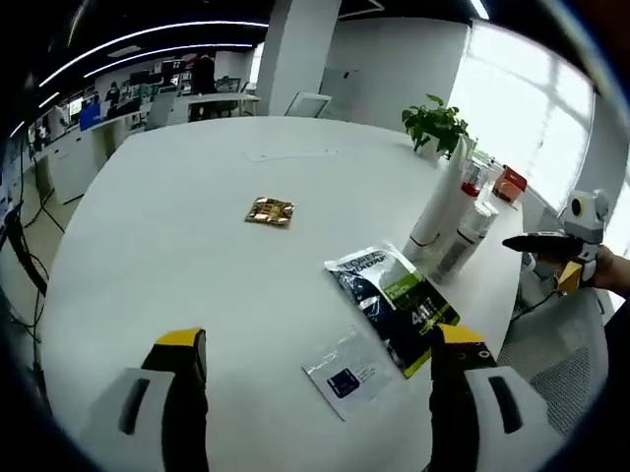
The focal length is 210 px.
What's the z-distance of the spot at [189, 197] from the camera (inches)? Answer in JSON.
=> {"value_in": 11.7}
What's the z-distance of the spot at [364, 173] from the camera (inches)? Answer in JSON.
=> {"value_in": 20.0}
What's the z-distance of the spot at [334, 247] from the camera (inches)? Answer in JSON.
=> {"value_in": 10.8}
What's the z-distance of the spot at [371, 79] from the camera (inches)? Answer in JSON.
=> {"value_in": 92.0}
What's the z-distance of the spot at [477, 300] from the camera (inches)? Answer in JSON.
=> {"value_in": 9.6}
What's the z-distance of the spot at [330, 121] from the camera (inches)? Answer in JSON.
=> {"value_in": 42.7}
